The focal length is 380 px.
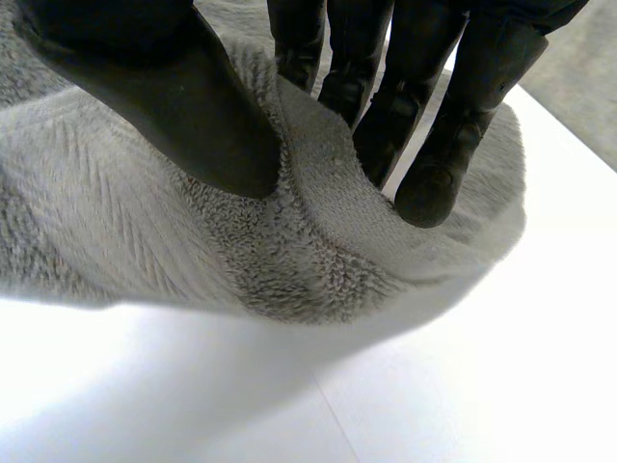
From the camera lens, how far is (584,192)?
1.359 feet

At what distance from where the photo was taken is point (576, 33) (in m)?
0.499

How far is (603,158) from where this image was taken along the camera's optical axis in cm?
49.9

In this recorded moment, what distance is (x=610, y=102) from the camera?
48.4cm

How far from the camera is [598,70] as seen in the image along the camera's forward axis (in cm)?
48.8

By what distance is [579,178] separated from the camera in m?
0.430

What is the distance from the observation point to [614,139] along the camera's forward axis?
19.18 inches

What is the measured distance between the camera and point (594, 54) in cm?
48.8

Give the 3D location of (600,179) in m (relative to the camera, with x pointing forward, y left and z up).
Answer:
(0.449, -0.352, 0.058)

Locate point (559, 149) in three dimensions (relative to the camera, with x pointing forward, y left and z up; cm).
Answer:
(45.8, -31.0, 9.6)

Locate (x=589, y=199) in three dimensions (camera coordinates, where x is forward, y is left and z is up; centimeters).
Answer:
(40.8, -30.9, 3.2)

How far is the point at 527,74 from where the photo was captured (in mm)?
551
